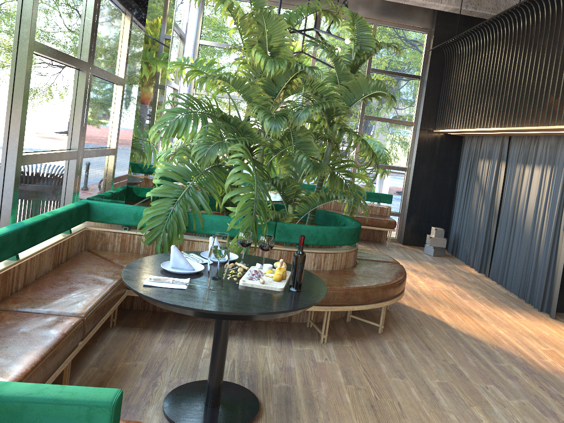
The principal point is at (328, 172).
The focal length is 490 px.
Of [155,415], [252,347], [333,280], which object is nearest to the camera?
[155,415]

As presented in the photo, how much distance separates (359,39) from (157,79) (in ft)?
6.52

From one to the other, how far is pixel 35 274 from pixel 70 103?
53.7 inches

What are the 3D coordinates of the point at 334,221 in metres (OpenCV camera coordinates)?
(0.06, 0.51, 5.15)

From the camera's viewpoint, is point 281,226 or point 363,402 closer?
point 363,402

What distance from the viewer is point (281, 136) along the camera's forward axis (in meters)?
4.63

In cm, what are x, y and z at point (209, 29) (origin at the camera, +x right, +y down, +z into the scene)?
(-197, -236, 809)

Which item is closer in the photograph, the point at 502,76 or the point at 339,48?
the point at 339,48

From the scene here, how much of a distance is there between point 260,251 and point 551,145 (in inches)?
147

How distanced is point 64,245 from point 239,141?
4.96 ft

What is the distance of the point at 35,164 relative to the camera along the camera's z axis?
3.31 metres

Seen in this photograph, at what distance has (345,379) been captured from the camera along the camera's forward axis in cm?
329

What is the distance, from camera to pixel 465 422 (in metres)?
2.95

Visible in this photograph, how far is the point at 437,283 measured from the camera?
20.3 feet

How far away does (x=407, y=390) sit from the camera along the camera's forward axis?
3252mm

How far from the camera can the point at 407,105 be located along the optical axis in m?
8.62

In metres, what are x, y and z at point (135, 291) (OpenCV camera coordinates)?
(-0.90, 0.55, 2.28)

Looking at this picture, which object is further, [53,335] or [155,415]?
[155,415]

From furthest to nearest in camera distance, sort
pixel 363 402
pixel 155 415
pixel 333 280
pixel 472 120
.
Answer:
pixel 472 120 → pixel 333 280 → pixel 363 402 → pixel 155 415

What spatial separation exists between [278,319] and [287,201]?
1101 millimetres

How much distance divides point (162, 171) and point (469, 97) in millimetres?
4915

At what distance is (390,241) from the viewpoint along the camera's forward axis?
26.7 ft

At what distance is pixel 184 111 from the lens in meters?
4.17
